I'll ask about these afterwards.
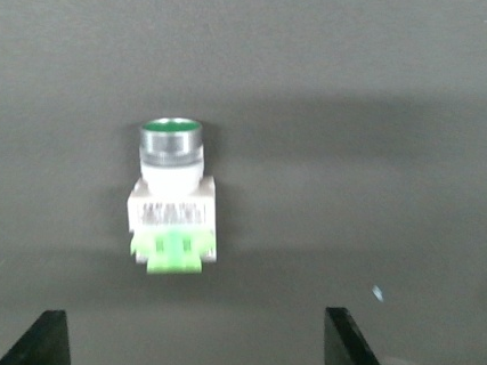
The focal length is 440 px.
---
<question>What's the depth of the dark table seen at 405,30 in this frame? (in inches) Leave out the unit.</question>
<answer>7.9</answer>
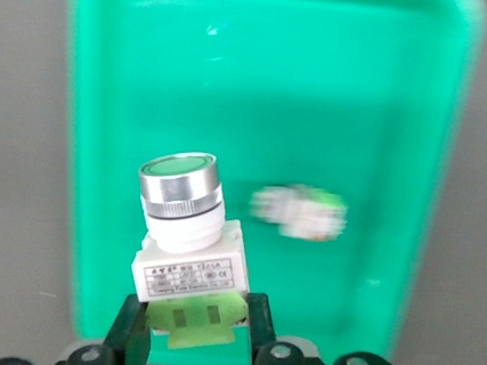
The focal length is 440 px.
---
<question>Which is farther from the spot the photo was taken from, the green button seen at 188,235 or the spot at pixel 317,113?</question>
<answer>spot at pixel 317,113</answer>
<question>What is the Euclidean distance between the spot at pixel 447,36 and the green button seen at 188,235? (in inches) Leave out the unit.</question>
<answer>9.7</answer>
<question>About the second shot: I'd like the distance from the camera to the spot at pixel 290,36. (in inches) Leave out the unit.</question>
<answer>12.5</answer>
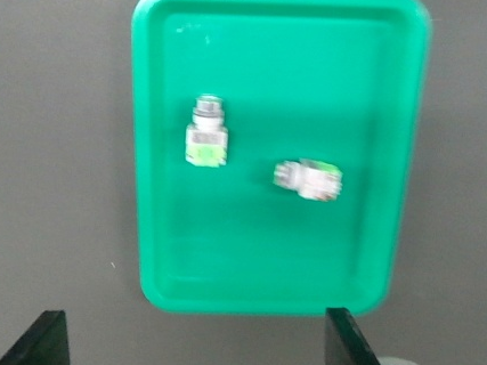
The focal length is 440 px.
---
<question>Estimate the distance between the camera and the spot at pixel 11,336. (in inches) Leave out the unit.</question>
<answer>20.5</answer>
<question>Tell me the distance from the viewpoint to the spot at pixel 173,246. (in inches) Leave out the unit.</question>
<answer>19.2</answer>
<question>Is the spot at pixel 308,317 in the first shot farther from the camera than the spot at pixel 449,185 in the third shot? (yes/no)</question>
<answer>no</answer>
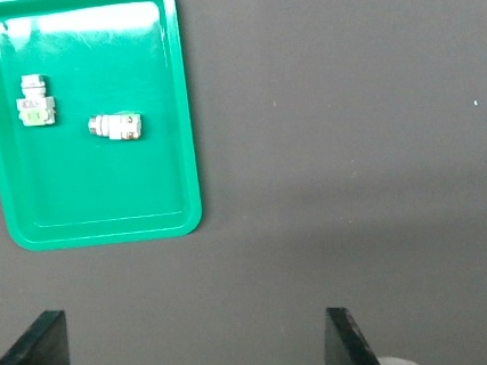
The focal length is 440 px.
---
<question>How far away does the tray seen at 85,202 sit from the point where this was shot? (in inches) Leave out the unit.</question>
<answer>24.0</answer>
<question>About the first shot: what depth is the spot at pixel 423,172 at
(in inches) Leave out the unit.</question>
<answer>8.8</answer>
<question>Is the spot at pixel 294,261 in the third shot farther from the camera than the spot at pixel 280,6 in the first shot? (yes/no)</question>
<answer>yes</answer>
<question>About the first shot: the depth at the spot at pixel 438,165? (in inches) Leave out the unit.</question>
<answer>8.7</answer>
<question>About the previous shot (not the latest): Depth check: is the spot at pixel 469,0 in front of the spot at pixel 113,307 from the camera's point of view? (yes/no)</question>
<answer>yes</answer>
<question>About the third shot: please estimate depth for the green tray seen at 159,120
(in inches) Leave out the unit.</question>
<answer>16.9</answer>
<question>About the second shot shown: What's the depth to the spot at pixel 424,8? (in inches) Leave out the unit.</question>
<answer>11.9</answer>
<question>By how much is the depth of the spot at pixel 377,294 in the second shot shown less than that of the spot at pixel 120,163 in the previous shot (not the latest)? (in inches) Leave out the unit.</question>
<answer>3.2</answer>
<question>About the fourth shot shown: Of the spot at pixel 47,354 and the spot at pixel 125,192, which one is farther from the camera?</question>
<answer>spot at pixel 125,192</answer>
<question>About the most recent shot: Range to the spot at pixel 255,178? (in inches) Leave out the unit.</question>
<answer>24.0</answer>
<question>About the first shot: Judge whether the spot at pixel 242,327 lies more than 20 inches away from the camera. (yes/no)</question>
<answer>no</answer>
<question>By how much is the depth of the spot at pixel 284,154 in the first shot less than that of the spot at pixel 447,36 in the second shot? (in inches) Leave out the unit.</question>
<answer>3.3</answer>
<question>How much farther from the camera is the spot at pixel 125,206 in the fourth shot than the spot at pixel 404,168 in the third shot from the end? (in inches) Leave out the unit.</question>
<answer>10.7</answer>
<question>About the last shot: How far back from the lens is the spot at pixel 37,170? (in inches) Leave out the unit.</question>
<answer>23.4</answer>
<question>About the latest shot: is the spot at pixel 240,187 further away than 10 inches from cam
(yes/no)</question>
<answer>yes</answer>
